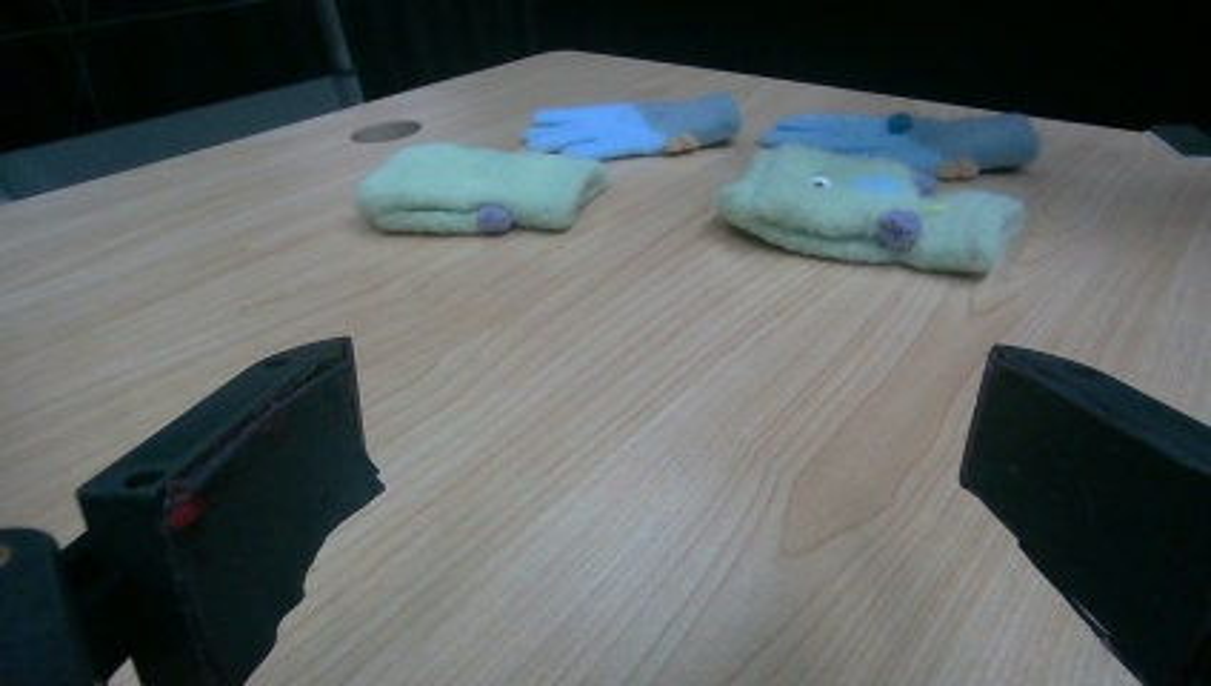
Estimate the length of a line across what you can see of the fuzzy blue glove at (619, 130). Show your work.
Actual span ≈ 13.1 cm
Edges: (524, 139), (737, 119)
Apparent span = √((737 - 524)² + (139 - 119)²) = 214 px
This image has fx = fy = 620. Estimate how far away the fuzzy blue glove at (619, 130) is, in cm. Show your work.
Distance from the camera = focal length × actual span / apparent span = 620 × 13.1 / 214 = 38.0 cm
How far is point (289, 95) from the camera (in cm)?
150.7
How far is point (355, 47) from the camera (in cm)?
155.4
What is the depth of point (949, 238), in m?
0.24
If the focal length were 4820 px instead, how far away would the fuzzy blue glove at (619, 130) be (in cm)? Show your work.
Distance from the camera = focal length × actual span / apparent span = 4820 × 13.1 / 214 = 295.1 cm
